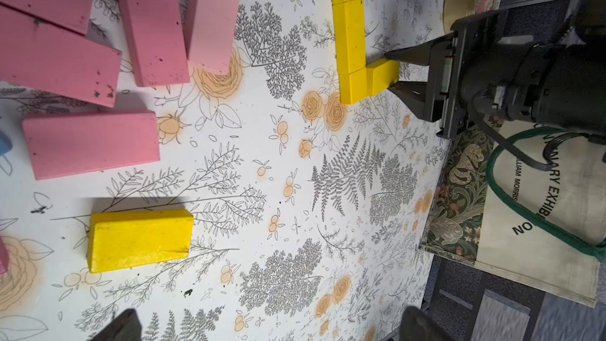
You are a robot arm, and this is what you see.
<question>In standard image coordinates, is the x value of the yellow block @ (132, 238) less than half the image width?</question>
<answer>yes</answer>
<question>After turning the picture upside down, would the yellow brick @ (348, 11) end up nearer the bottom edge than the yellow block @ (132, 238)?</question>
<answer>yes</answer>
<question>If a cover slid in from the right edge of the image, would the yellow block @ (132, 238) be hidden after or before the yellow brick @ (348, 11)?</question>
<answer>after</answer>
<question>Imagine walking toward the camera from a point far beyond both objects along its line of sight. Which would you reach second, the yellow brick @ (348, 11) or the yellow block @ (132, 238)?</question>
<answer>the yellow block</answer>
